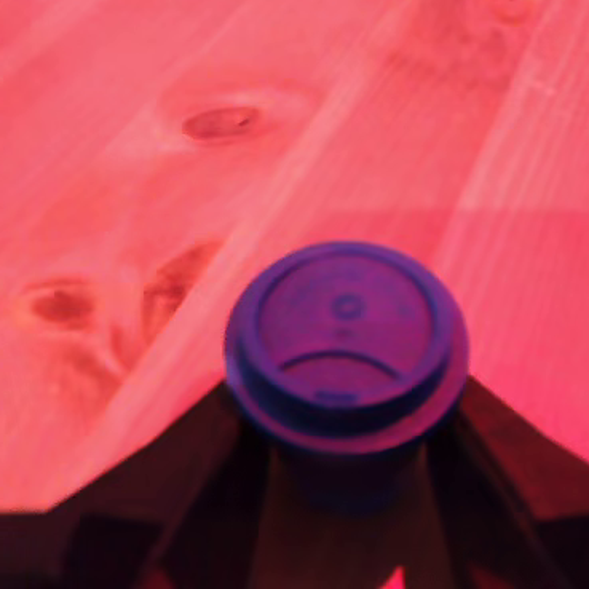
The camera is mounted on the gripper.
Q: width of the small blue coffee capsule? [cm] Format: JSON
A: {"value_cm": 3.3}
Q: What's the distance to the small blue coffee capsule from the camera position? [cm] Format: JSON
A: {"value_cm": 10.0}
